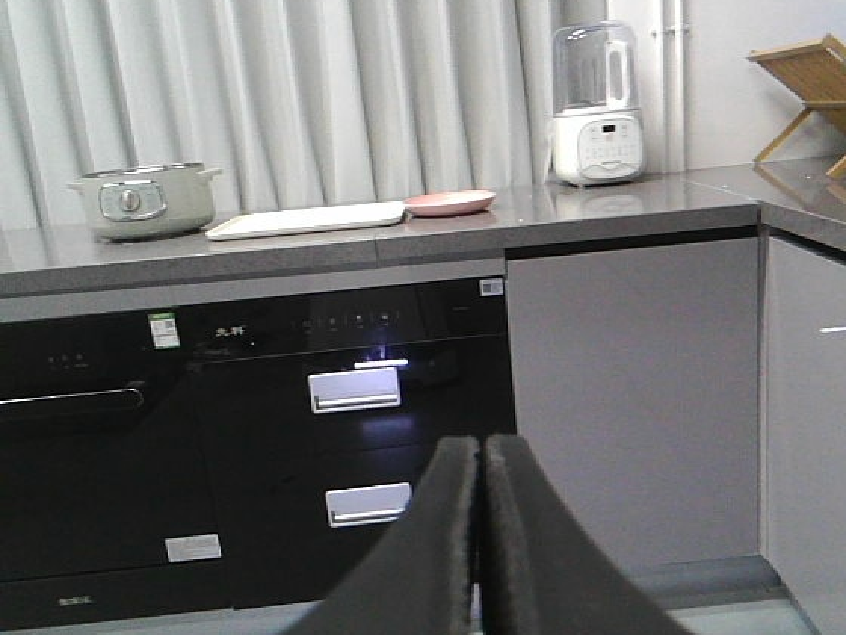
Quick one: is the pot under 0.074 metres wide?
nope
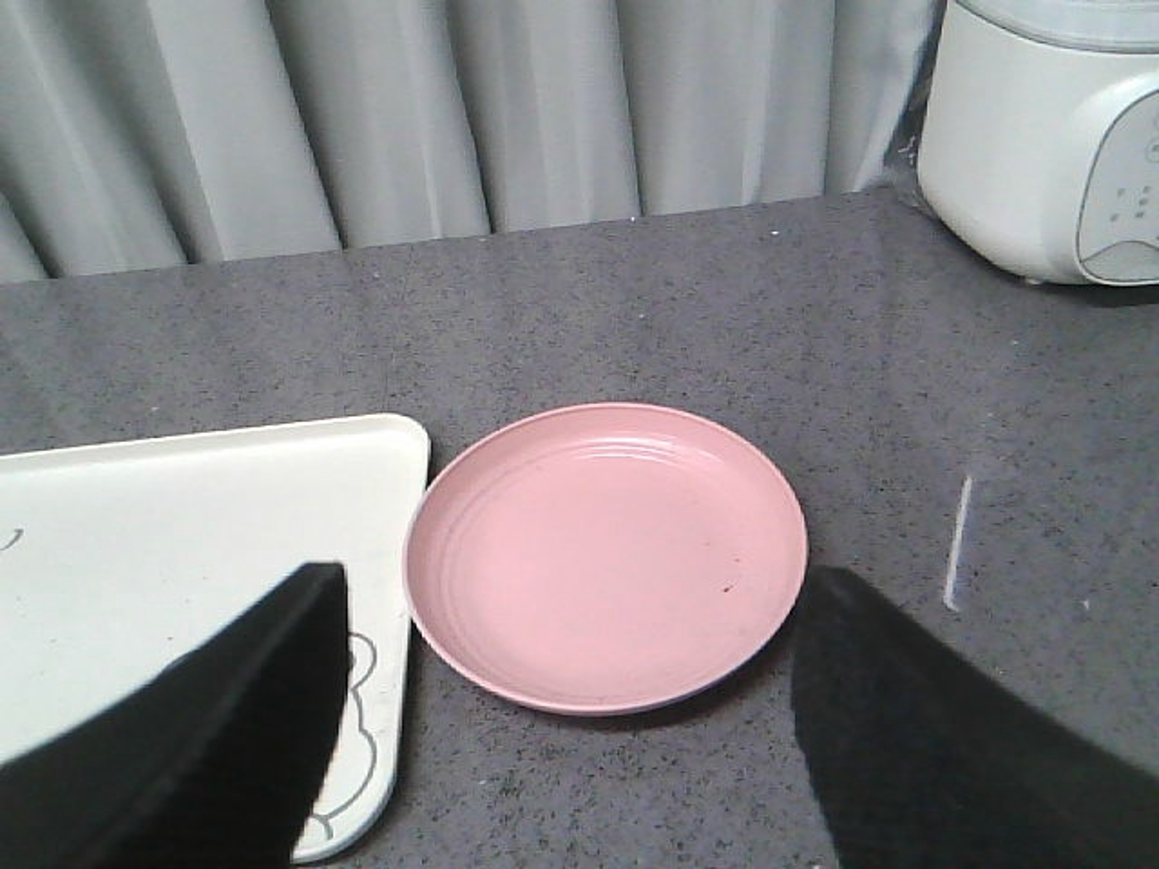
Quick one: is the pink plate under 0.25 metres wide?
yep
